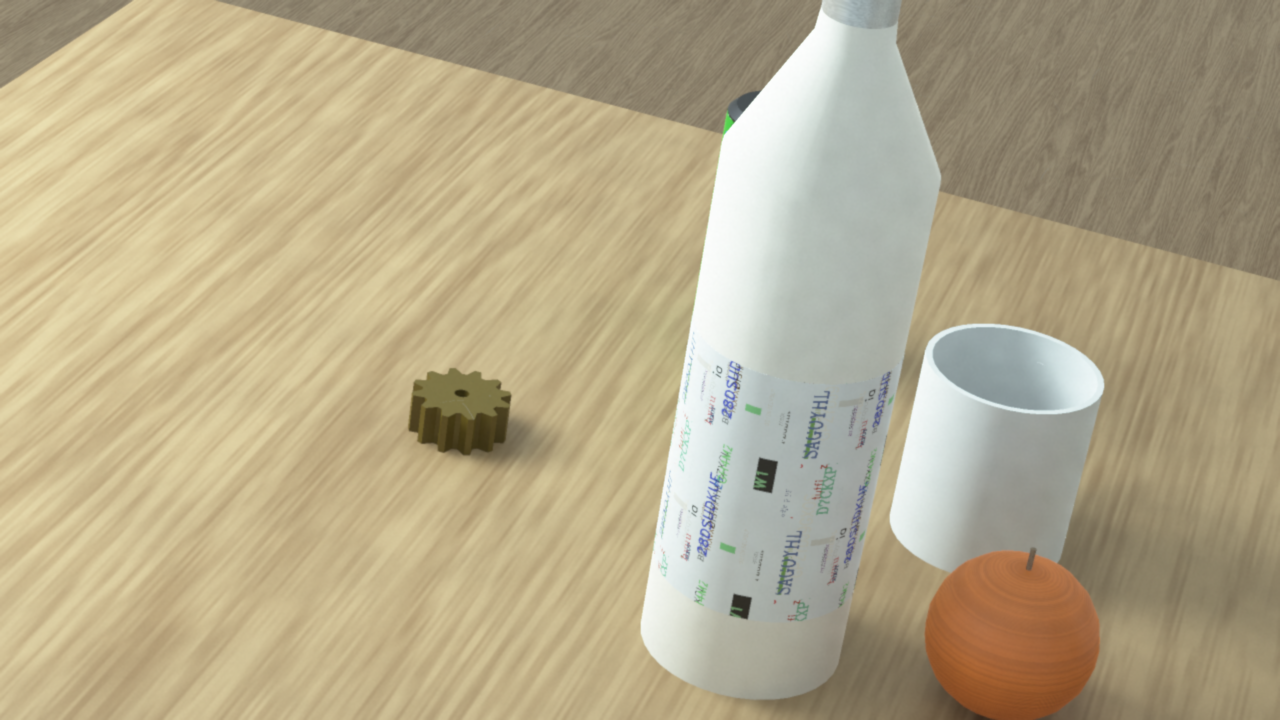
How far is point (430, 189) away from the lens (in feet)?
5.077

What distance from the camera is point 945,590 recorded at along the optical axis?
1.160 meters

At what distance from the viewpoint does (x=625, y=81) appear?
354.3 cm

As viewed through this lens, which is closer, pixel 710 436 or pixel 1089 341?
pixel 710 436

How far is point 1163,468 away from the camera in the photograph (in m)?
1.385

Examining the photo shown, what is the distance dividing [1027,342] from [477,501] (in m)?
0.270

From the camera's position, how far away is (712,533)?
3.706 ft

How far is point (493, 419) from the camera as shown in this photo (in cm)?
129.9

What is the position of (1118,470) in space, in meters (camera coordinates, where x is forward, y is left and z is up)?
(1.377, -0.240, -0.055)

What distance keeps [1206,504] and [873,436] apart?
0.307 meters

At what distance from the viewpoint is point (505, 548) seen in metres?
1.236

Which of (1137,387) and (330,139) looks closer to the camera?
(1137,387)

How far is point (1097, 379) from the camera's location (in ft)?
4.144

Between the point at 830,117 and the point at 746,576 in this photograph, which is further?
the point at 746,576

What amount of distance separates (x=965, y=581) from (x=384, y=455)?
296 millimetres

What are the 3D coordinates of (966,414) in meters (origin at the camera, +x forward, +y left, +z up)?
(1.235, -0.147, -0.025)

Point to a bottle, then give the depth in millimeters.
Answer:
(792, 364), 1083 millimeters

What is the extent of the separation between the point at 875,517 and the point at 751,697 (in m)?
0.172
